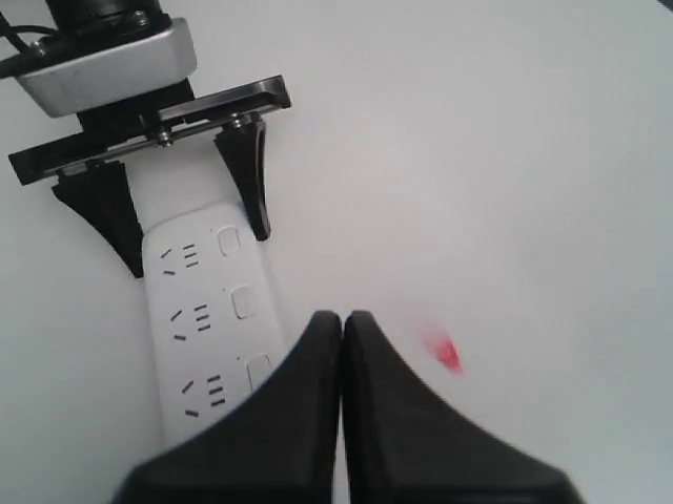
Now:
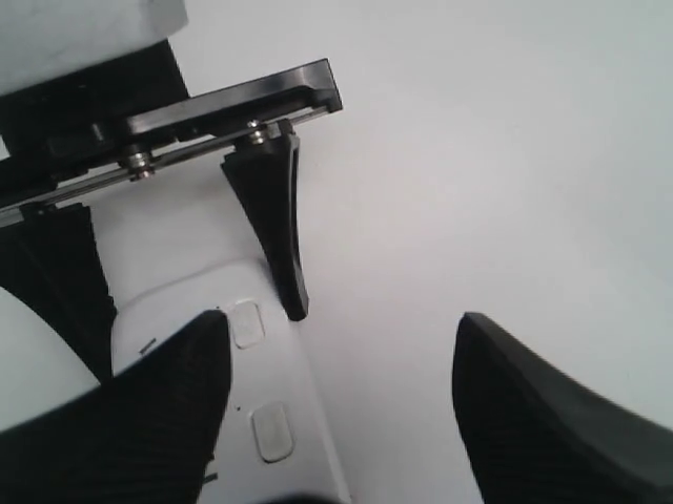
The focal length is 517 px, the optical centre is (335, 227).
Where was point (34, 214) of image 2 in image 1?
[93, 167]
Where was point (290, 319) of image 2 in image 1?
[257, 240]
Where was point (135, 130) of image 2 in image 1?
[162, 118]
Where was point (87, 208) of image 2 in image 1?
[123, 164]
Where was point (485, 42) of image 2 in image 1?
[407, 50]
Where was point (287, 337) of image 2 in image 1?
[255, 250]
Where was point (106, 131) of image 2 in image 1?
[146, 119]
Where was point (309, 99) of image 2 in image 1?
[270, 99]
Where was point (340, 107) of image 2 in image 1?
[290, 105]
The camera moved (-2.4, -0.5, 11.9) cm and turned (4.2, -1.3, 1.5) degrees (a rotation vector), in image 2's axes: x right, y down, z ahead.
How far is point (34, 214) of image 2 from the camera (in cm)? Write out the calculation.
In image 1: (93, 167)
Lens distortion: small
Corrected for the turn = (93, 167) rotated by (-4.2, 1.3, -1.5) degrees = (107, 212)
Shift in x = 107 - 34 = 73 px
Pixels from centre = 107 - 335 = -228 px
Depth = (focal length * move right - pixels from centre * move ahead) / shift = (517 * (-2.4) - (-228) * 11.9) / 73 = (-1240.8 - (-2713.2)) / 73 = 1472.4 / 73 = 20.2 cm
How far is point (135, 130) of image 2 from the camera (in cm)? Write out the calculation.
In image 1: (162, 118)
Lens distortion: small
Corrected for the turn = (162, 118) rotated by (-4.2, 1.3, -1.5) degrees = (175, 162)
Shift in x = 175 - 135 = 40 px
Pixels from centre = 175 - 335 = -160 px
Depth = (focal length * move right - pixels from centre * move ahead) / shift = (517 * (-2.4) - (-160) * 11.9) / 40 = (-1240.8 - (-1904)) / 40 = 663.2 / 40 = 16.6 cm
